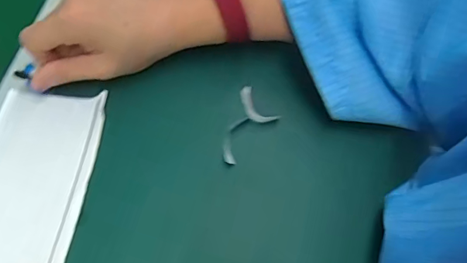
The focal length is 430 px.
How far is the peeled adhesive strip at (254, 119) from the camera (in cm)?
32.5
